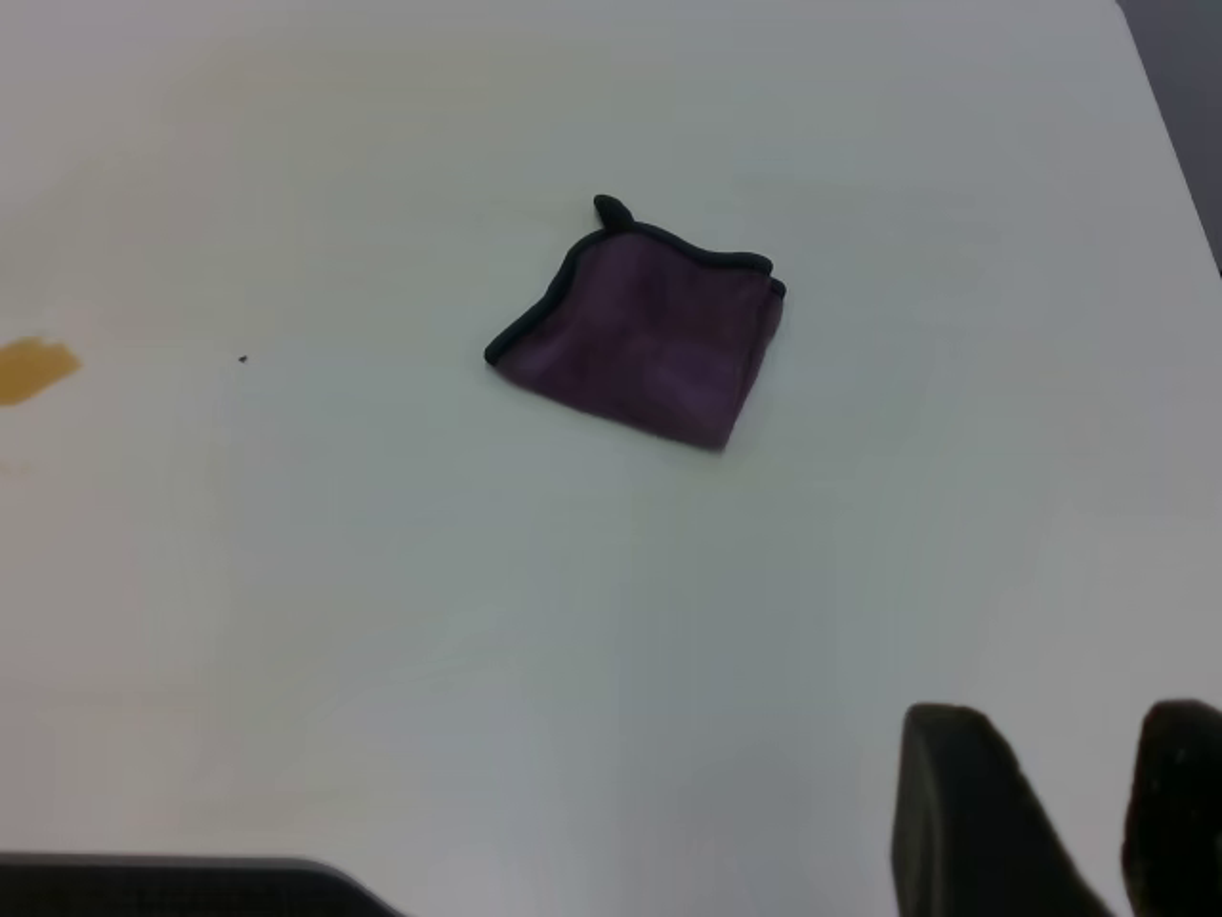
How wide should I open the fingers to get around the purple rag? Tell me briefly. Edge to edge, the purple rag spans 11.6 cm.
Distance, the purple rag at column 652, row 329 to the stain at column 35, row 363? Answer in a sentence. Going straight from the purple rag at column 652, row 329 to the stain at column 35, row 363 covers 30.5 cm.
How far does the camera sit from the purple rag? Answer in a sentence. The distance from the camera to the purple rag is 58.7 cm.
